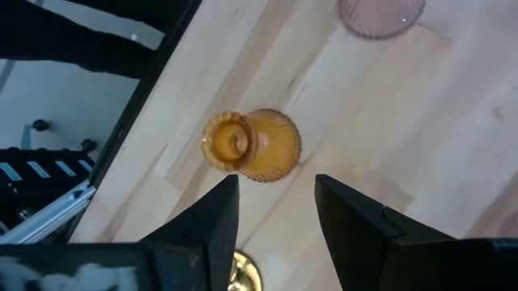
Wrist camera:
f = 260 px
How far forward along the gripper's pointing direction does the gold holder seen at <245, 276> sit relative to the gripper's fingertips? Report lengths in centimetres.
The gold holder seen at <245, 276> is 9.2 cm ahead.
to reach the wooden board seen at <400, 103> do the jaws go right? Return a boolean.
True
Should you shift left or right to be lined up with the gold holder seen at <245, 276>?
From what I can see, left.
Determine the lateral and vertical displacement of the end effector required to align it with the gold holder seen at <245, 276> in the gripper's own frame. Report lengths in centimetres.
To line the gripper up with the gold holder seen at <245, 276> in its own frame, it should move 2.2 cm left and 15.0 cm down.
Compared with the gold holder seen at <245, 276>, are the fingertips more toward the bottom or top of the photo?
The fingertips are closer to the top edge than the gold holder seen at <245, 276>.
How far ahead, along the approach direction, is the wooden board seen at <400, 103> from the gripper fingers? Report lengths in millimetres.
Looks like 120 mm.
